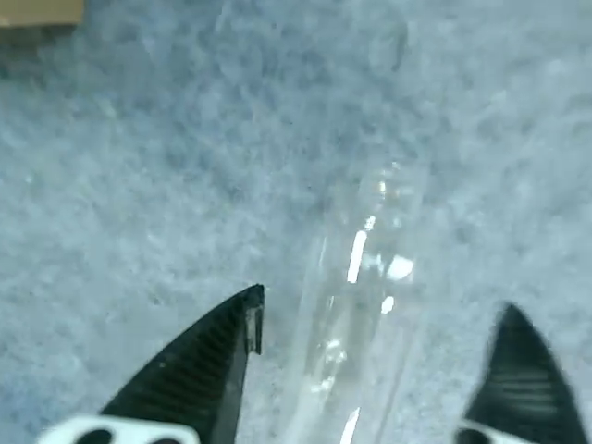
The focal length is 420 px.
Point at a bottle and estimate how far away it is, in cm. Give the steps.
Location: (363, 304)
Opposite edges: (302, 295), (421, 319)
Size in the image = √((421 - 302)² + (319 - 295)²) = 121 px
Physical size ≈ 4.8 cm
Distance = focal length · physical size / size in the image = 420 · 4.8 / 121 = 16.7 cm
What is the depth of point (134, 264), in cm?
16.0
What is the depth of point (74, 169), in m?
0.145
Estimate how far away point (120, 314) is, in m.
0.172
